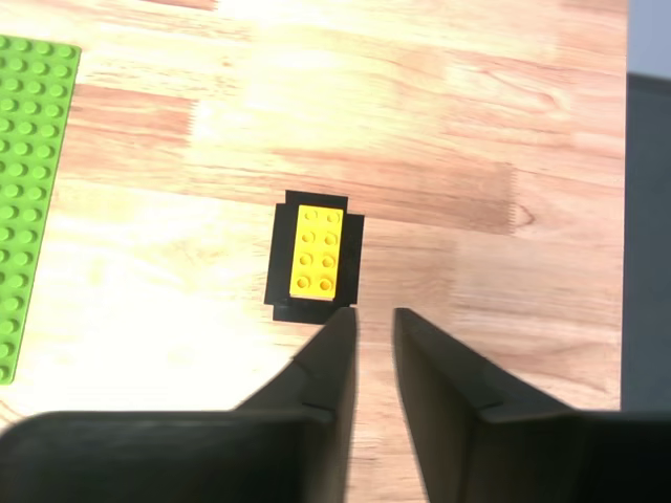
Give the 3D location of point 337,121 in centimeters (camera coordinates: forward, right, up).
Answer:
(33.7, -0.5, 10.6)

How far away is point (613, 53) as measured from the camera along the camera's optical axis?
36.7 cm

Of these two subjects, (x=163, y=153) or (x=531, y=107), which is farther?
(x=531, y=107)

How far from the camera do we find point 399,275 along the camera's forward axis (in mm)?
328

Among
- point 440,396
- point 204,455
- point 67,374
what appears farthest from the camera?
point 67,374

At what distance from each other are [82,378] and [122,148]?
0.17m

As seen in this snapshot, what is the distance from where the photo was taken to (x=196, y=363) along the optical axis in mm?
306

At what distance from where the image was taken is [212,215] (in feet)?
1.05

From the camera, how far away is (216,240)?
0.32m

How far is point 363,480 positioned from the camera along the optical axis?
0.31m

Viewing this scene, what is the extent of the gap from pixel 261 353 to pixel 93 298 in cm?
13.1

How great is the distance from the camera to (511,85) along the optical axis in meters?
0.35

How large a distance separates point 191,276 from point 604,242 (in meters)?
0.34

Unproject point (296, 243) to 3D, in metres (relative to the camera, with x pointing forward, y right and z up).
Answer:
(0.302, -0.034, 0.006)

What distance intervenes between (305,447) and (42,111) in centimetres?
38.1

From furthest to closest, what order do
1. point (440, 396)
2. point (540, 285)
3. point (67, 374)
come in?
1. point (540, 285)
2. point (67, 374)
3. point (440, 396)

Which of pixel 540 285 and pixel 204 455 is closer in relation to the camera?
pixel 204 455

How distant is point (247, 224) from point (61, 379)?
17.4cm

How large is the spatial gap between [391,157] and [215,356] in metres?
0.21

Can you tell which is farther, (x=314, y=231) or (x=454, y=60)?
(x=454, y=60)

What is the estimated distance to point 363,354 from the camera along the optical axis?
0.32 m

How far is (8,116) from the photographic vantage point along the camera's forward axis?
0.31 metres

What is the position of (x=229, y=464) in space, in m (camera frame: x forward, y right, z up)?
(0.036, -0.010, -0.019)
